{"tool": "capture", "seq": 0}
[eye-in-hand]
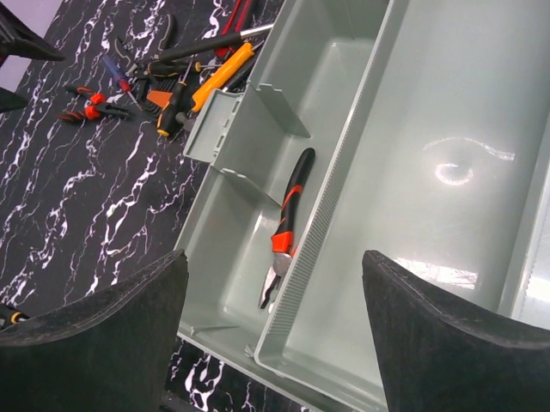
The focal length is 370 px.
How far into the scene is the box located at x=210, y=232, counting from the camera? Approx. 40.1 cm
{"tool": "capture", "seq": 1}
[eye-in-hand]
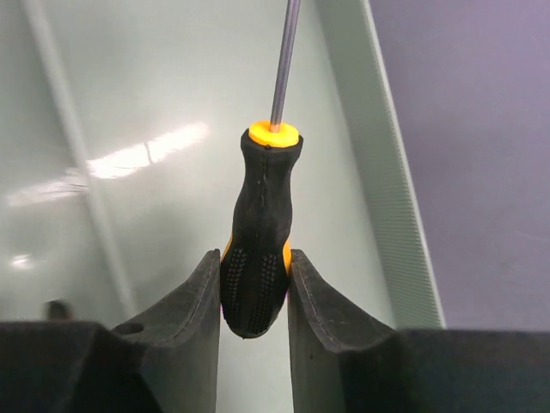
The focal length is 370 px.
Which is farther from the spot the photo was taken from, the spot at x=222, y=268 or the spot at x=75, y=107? The spot at x=75, y=107
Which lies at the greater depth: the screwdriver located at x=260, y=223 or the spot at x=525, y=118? The spot at x=525, y=118
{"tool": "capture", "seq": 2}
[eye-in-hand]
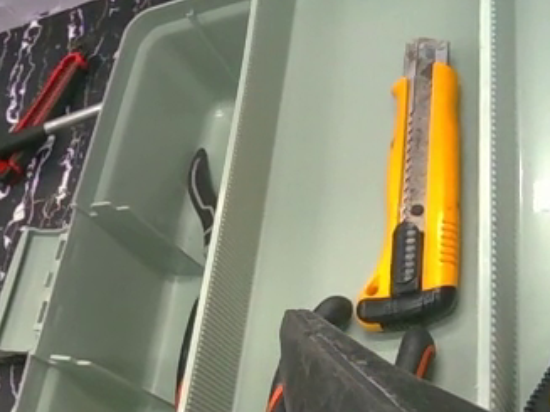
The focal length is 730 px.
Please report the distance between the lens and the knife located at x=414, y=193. Approx. 33.1 cm
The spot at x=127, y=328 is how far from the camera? Approx. 48.3 cm
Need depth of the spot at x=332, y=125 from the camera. Approx. 38.5 cm
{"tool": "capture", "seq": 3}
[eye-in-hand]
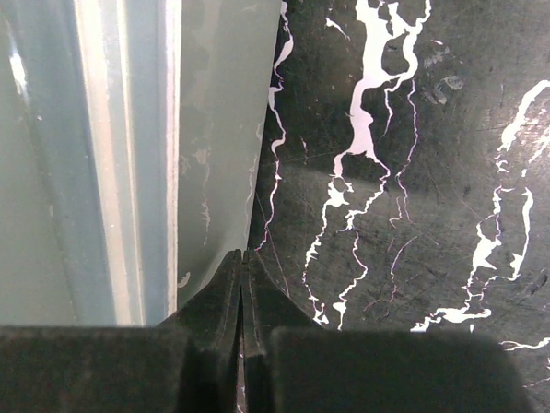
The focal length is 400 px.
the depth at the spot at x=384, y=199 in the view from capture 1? Approx. 23.8 cm
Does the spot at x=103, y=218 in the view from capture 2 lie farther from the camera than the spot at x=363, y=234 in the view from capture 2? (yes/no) Yes
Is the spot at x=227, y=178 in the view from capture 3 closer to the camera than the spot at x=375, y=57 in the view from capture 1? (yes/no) Yes
